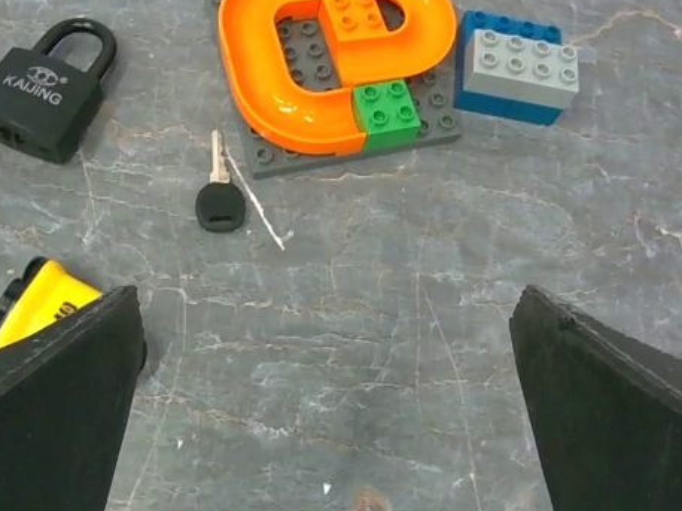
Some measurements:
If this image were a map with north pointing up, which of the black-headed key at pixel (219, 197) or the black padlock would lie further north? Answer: the black padlock
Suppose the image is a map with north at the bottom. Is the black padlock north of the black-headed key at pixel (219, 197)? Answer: no
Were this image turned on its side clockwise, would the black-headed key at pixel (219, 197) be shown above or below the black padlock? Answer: below
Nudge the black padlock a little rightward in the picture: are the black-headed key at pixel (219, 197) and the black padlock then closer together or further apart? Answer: closer together
